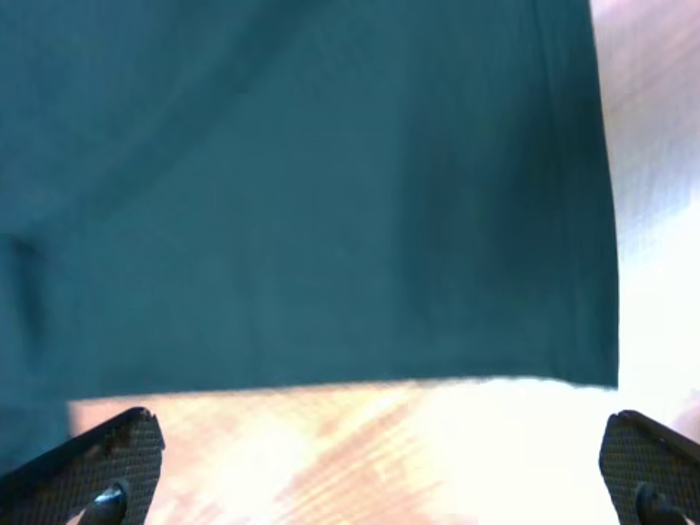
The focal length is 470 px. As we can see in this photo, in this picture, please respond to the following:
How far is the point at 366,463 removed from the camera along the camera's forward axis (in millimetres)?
301

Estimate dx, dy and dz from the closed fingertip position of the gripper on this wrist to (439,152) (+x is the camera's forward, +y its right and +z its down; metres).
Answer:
(0.100, 0.032, -0.080)

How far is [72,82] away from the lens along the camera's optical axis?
237mm

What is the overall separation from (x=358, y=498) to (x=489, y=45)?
11.27 inches

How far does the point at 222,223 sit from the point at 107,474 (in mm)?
178

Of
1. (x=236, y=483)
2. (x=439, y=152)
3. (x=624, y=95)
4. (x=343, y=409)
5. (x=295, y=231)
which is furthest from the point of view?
(x=236, y=483)

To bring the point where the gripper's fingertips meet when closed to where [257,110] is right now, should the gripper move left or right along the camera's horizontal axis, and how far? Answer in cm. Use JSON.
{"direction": "left", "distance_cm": 4.7}

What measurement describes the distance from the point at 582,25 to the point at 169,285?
24.0cm

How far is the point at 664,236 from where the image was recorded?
181mm

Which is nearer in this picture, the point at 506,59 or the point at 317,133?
the point at 506,59

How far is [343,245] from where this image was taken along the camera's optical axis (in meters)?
0.23

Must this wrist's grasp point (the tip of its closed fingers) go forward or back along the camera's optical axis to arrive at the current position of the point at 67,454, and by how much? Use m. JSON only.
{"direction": "back", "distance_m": 0.021}

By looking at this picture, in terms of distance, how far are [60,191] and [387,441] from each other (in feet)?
0.77

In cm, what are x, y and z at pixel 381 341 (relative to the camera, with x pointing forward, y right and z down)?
(24.9, 1.7, 4.2)

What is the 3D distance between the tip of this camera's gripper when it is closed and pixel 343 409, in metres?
0.20

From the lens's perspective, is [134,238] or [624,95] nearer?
[624,95]

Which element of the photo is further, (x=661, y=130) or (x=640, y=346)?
(x=640, y=346)

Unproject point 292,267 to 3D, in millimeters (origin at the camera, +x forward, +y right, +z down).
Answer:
(245, -29, 3)

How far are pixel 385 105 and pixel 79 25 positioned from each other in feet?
0.48

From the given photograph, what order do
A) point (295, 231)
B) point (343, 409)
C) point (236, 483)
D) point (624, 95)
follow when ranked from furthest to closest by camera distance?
point (236, 483), point (343, 409), point (295, 231), point (624, 95)

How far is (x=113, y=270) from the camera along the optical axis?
289mm

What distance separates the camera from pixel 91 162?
0.838 feet

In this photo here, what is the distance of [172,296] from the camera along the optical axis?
0.929 ft

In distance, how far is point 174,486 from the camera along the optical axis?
38.6 centimetres

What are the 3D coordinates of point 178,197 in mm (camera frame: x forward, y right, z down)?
(248, -87, -33)

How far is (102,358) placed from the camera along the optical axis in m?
0.33

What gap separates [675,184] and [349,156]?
131 millimetres
